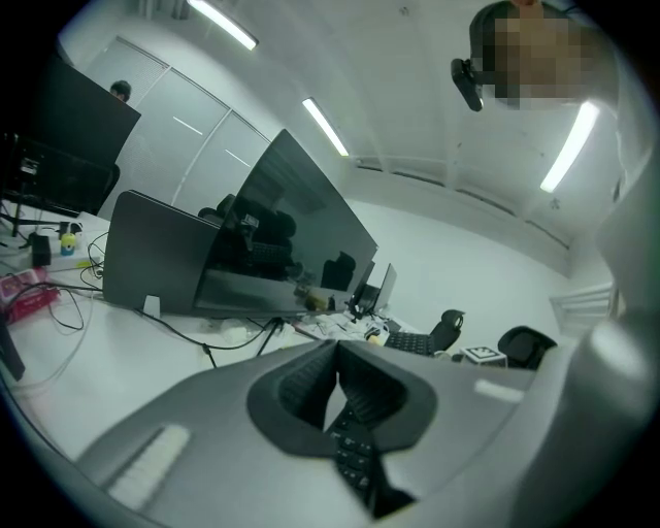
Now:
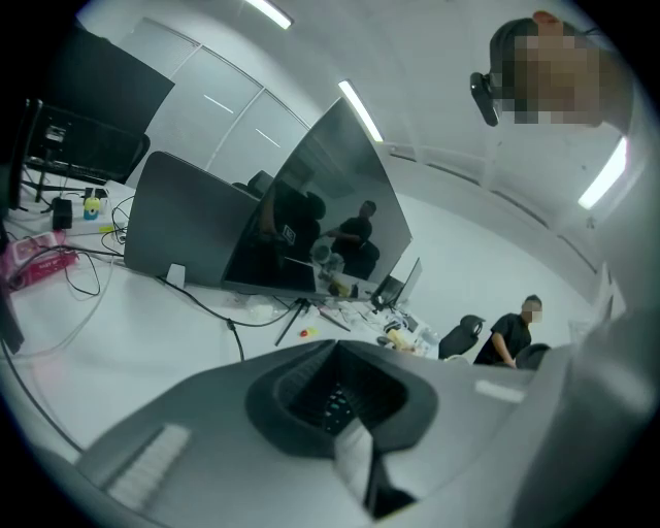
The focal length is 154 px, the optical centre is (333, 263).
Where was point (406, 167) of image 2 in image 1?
[372, 178]
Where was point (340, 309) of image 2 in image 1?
[318, 323]
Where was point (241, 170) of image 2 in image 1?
[211, 194]
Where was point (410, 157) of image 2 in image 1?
[377, 167]
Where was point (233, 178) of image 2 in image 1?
[203, 204]
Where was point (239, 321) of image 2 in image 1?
[214, 345]
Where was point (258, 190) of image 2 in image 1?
[225, 213]
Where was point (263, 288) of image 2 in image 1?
[236, 311]
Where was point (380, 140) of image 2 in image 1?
[345, 154]
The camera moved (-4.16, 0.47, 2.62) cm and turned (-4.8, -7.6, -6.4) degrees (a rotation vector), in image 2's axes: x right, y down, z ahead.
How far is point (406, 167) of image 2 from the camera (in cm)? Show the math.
Same point in image 1: (372, 178)
Lens distortion: too large to triangulate
Depth by eye ~ 315.7 cm
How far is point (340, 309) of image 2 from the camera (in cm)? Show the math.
Same point in image 1: (318, 323)
Lens distortion: small
With the camera's turn undone = (318, 323) rotated by (4.8, 7.6, 6.4) degrees = (333, 307)
Disparity in x = 333 - 340 = -7 px, too small to triangulate
Depth by eye ~ 71.7 cm
